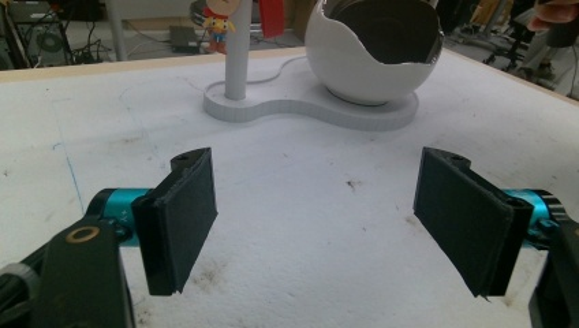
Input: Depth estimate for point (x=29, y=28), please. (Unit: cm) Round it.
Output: Roughly 117 centimetres.
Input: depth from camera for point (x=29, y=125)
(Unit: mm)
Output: Roughly 227 millimetres.
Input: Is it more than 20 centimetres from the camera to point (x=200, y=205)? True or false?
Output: False.
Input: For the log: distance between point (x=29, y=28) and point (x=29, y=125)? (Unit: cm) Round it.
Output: Roughly 135 centimetres.
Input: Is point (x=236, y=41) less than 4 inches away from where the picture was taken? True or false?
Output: False.
